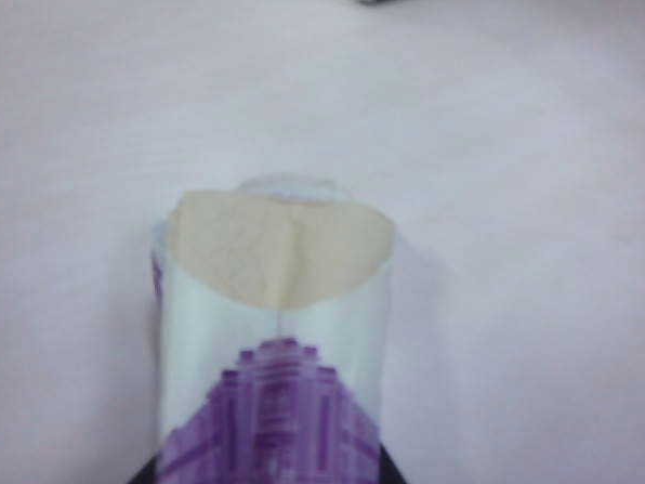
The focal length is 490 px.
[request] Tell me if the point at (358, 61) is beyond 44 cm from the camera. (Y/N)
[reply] N.
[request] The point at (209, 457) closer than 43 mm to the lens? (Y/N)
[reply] N.
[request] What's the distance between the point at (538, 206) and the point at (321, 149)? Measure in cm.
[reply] Around 6.9 cm.
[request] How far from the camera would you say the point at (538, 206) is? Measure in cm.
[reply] Around 15.1 cm.
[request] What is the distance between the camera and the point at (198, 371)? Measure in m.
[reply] Around 0.079 m.
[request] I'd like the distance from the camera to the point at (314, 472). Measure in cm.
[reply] Around 7.2 cm.
